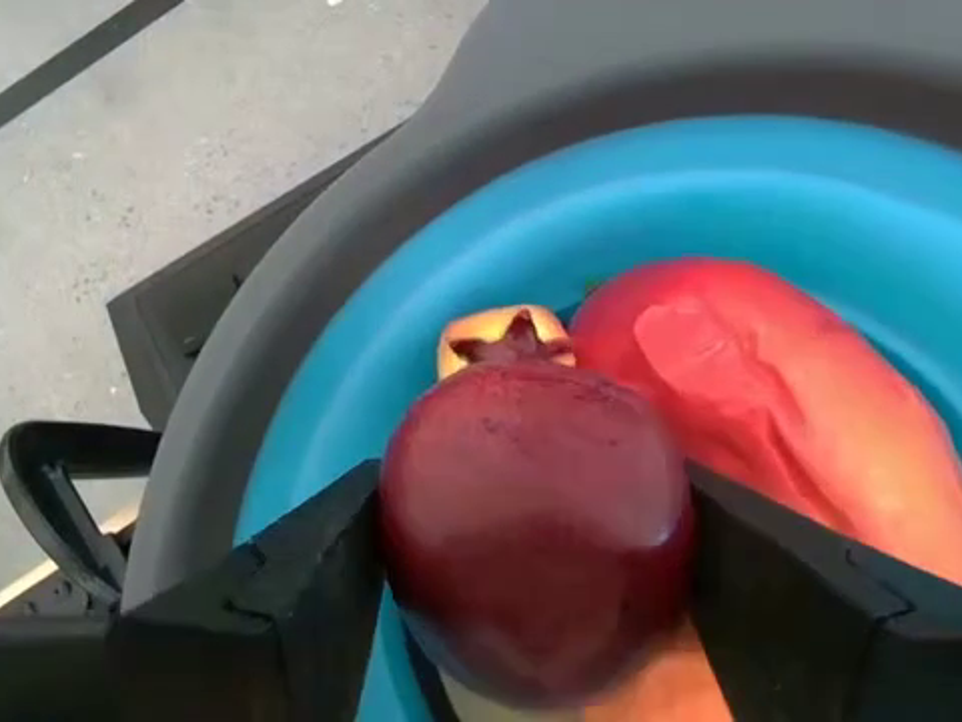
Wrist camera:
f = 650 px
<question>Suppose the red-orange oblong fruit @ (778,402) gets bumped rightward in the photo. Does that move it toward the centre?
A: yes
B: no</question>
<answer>B: no</answer>
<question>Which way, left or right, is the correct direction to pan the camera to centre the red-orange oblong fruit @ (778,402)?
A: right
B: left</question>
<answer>A: right</answer>
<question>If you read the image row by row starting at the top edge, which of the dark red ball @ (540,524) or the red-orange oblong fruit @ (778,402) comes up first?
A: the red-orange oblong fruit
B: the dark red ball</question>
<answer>A: the red-orange oblong fruit</answer>
